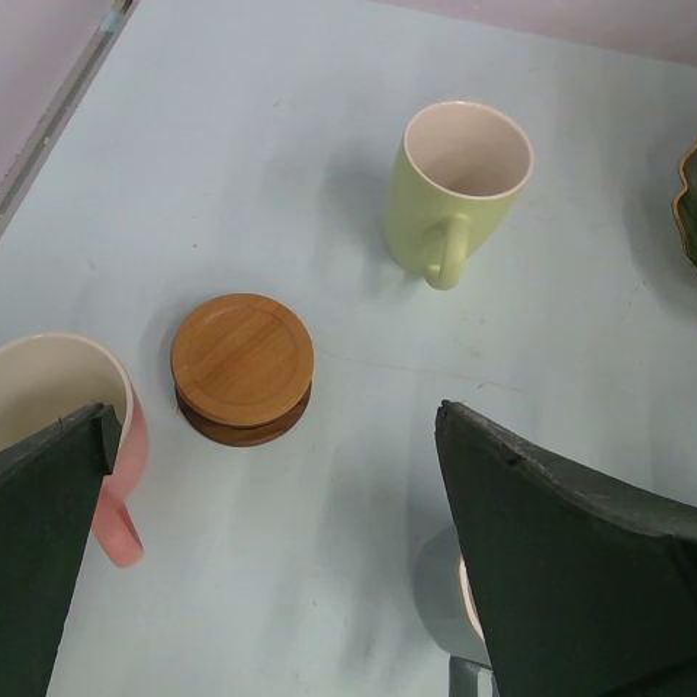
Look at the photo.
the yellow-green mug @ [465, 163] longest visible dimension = 12 centimeters
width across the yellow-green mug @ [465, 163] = 7 centimeters
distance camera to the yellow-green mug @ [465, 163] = 39 centimeters
